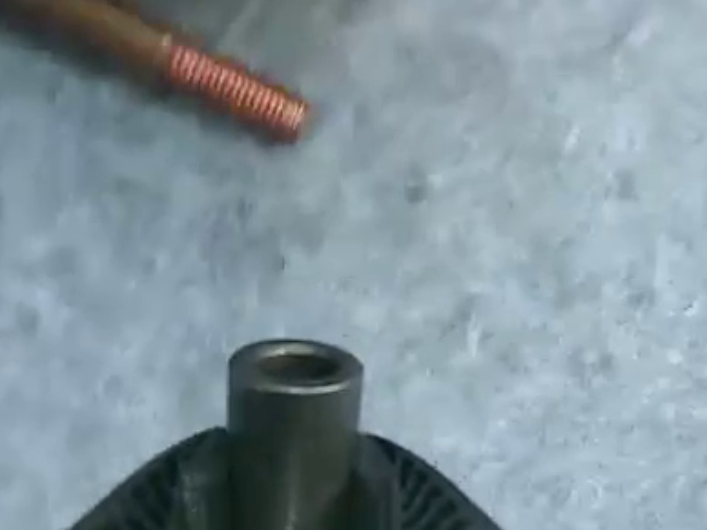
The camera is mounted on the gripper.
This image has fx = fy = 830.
**Along the viewing direction, how far away is the black sleeve at (290, 461)? Round it.**
~4 in.

**Estimate how far from the lens the point at (627, 377) is. Round it.**
~7 in.

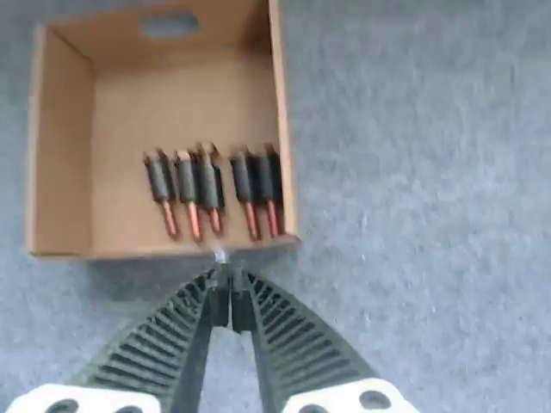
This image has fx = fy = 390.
**Along the viewing direction, how far away is the cardboard box at (59, 154)? Round it.**
~12 in.

**Estimate how far from the lens the point at (523, 26) is. Round it.**
~12 in.

